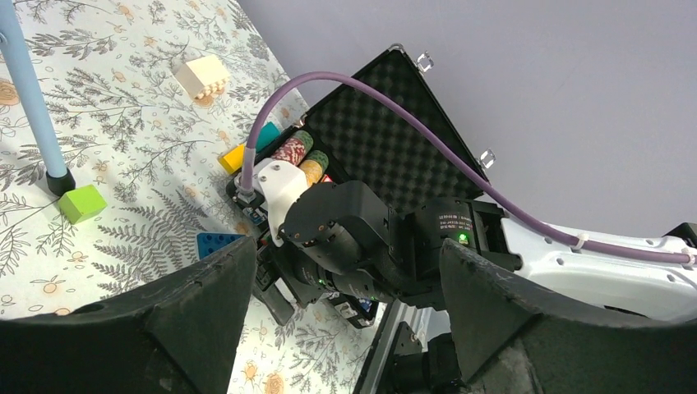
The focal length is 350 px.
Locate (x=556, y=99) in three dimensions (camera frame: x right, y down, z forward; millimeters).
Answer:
(356, -175, 606)

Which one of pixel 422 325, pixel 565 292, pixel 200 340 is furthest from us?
pixel 422 325

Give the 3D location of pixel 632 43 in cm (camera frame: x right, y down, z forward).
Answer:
(43.3, -24.2, 53.6)

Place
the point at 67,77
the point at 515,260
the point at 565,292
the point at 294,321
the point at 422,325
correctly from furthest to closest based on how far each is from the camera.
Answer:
the point at 422,325 > the point at 294,321 > the point at 67,77 > the point at 565,292 > the point at 515,260

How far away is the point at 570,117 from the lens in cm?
61.0

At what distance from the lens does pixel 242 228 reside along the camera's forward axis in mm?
474

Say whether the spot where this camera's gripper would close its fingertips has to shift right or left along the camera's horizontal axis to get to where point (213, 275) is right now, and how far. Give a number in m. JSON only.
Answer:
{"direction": "left", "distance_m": 0.039}

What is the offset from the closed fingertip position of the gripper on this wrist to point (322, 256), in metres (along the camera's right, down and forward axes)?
(-0.019, 0.023, 0.117)

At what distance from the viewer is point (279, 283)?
0.376 m

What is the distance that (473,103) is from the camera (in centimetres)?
65.4

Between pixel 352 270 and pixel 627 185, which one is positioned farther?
pixel 627 185

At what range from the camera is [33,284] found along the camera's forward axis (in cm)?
28.7

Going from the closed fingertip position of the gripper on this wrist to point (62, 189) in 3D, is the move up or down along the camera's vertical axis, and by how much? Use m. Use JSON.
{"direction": "up", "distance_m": 0.029}

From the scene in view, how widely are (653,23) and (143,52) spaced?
0.730 metres

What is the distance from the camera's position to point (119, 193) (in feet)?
1.209

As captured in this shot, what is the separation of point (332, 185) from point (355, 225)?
0.039 meters

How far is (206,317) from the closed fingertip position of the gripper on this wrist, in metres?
0.064

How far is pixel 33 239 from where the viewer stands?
0.981 feet

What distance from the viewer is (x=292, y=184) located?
0.335 m

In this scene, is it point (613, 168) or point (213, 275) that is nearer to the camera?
point (213, 275)

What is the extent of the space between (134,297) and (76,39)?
0.462 meters

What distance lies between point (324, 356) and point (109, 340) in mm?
474

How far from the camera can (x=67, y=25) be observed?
39.9 cm

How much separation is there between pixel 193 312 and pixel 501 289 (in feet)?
0.263

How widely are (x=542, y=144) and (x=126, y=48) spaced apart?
0.677 meters

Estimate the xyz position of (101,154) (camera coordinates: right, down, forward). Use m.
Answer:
(-0.263, -0.049, 0.370)

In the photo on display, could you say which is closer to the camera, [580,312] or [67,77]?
[580,312]
